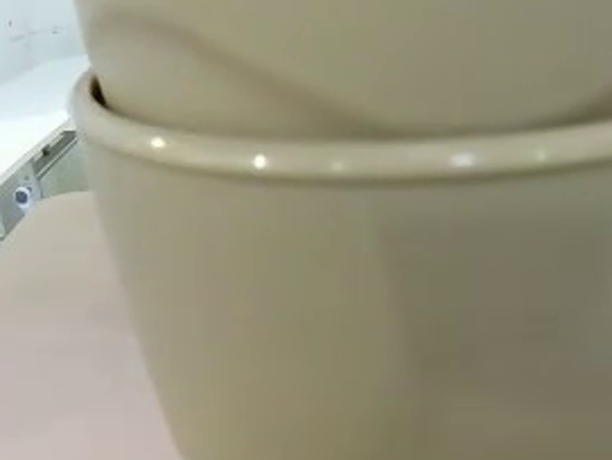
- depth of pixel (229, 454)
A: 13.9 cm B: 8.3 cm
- B
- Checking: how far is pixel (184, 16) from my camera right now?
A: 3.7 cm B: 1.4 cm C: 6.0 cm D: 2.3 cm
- C
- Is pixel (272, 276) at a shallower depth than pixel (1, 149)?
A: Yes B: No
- A
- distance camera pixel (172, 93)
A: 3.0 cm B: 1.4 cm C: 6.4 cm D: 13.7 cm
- C
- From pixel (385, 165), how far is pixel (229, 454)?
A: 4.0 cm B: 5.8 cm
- A
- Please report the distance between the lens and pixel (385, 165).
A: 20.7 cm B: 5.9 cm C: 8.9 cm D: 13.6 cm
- B
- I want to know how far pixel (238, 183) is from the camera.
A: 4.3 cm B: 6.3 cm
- B
